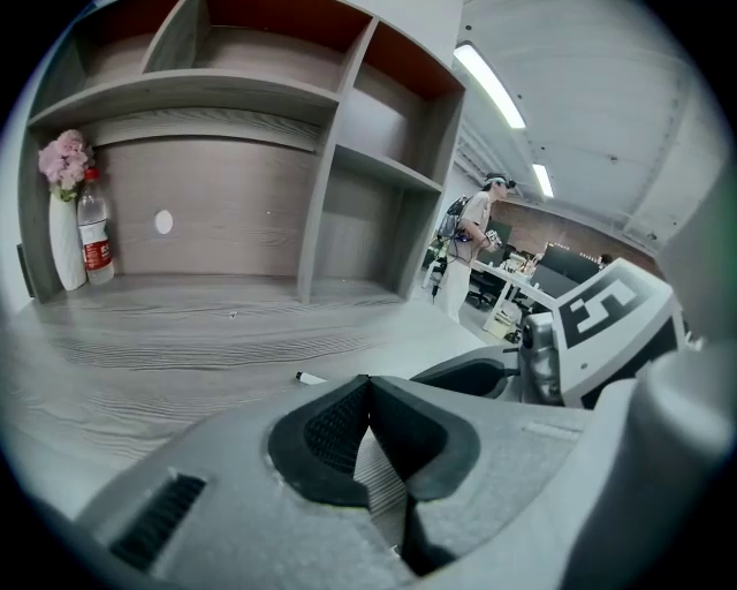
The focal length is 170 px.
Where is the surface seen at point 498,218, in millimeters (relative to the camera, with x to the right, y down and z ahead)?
(3613, -2099, 4028)

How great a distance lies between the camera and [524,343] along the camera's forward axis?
9.9 cm

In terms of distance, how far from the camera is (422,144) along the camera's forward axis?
1.176ft

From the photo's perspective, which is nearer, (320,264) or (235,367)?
(235,367)

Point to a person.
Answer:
[472,220]

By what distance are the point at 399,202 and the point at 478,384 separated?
44.6cm

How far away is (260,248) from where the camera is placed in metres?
0.333

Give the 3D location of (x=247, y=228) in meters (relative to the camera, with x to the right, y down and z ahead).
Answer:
(-0.251, -0.132, 0.302)

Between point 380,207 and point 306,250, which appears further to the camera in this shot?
point 380,207

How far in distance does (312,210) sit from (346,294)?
7.61 inches

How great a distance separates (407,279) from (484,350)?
12.12 inches

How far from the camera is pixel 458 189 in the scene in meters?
3.614

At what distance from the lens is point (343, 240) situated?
16.39 inches

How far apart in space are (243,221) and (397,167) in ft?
1.031

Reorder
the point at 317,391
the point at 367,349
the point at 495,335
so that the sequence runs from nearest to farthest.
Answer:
the point at 317,391
the point at 367,349
the point at 495,335

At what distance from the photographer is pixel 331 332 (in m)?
0.255

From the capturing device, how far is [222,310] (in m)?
0.222

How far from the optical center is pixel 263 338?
0.205 meters
